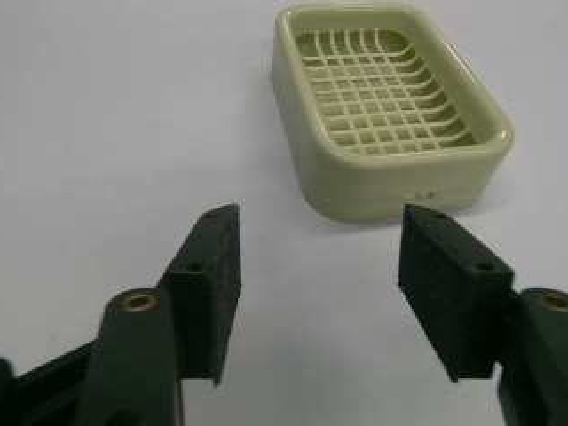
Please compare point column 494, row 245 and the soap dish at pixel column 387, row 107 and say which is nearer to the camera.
Point column 494, row 245

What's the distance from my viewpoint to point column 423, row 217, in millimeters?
95 millimetres

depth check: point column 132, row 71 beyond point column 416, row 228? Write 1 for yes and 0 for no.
1

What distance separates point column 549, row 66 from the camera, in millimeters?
246 millimetres

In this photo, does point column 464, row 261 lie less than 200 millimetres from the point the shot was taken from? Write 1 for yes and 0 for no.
1

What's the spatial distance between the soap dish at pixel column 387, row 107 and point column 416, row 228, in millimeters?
110 millimetres

